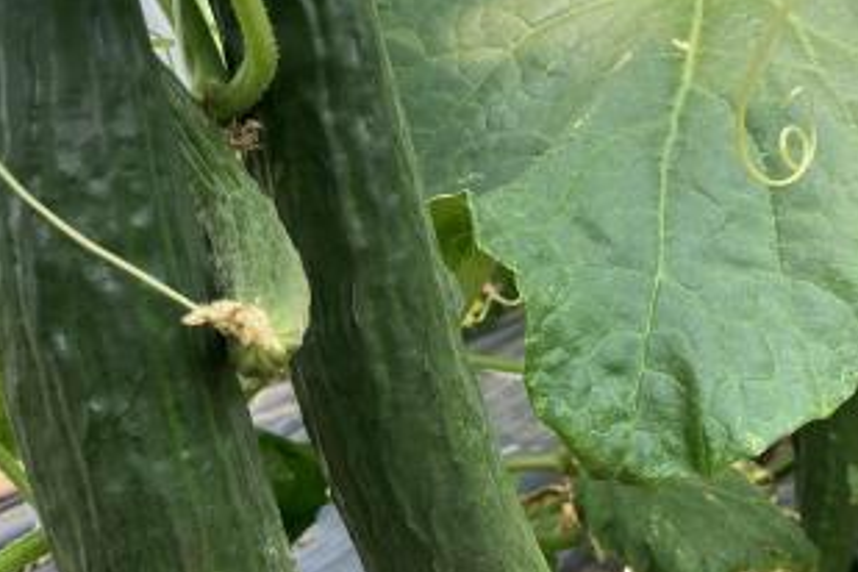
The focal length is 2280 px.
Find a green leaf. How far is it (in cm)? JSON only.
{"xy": [698, 534], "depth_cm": 60.4}
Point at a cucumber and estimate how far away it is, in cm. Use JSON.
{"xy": [179, 506], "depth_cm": 40.9}
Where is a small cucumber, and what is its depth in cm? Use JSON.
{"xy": [379, 287], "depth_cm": 45.1}
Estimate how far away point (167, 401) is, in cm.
40.8
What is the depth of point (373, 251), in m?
0.450
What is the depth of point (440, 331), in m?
0.459
